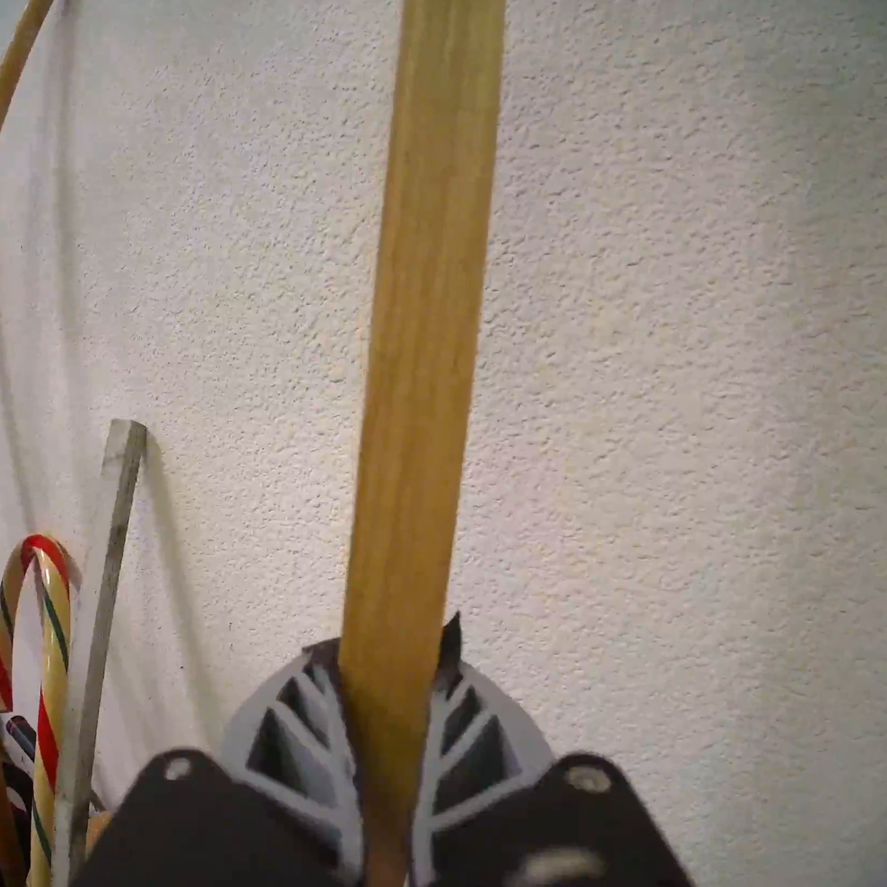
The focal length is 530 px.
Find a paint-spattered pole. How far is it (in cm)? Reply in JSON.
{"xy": [429, 280], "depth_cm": 9.6}
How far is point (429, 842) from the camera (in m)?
0.067
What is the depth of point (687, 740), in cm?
20.0
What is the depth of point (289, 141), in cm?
25.6
